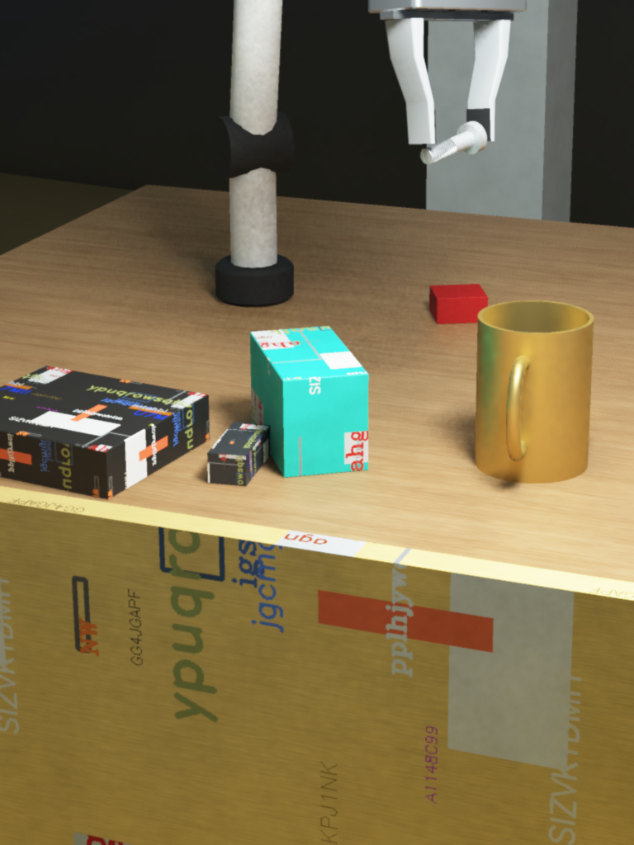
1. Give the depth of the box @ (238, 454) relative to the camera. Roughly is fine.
145 centimeters
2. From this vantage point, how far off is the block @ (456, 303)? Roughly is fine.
182 centimeters
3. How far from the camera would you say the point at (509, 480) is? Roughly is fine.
146 centimeters
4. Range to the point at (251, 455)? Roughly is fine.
146 centimeters
